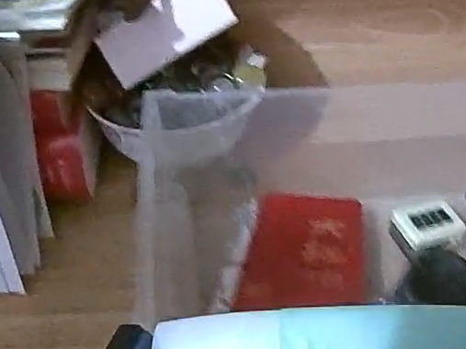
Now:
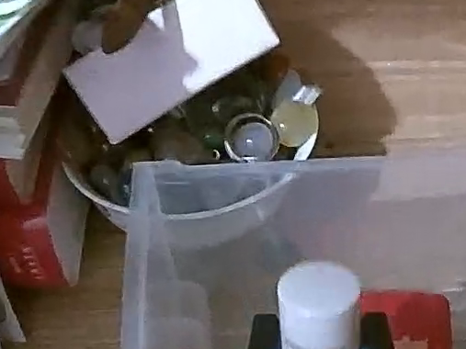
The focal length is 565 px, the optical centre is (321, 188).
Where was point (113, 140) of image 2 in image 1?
[125, 87]
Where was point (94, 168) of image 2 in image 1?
[108, 109]
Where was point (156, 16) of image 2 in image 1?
[156, 2]
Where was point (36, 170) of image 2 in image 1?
[70, 106]
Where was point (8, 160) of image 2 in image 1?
[59, 92]
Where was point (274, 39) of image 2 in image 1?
[235, 19]
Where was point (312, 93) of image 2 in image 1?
[262, 59]
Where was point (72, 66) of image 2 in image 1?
[98, 36]
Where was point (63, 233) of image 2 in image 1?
[86, 156]
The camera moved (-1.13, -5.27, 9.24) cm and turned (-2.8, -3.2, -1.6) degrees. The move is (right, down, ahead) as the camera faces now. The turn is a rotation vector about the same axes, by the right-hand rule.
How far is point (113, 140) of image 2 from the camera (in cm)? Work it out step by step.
In image 1: (125, 87)
Lens distortion: too large to triangulate
Estimated depth ≈ 19.5 cm
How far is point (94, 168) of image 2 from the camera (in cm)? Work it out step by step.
In image 1: (108, 109)
Lens distortion: too large to triangulate
Estimated depth ≈ 20.4 cm
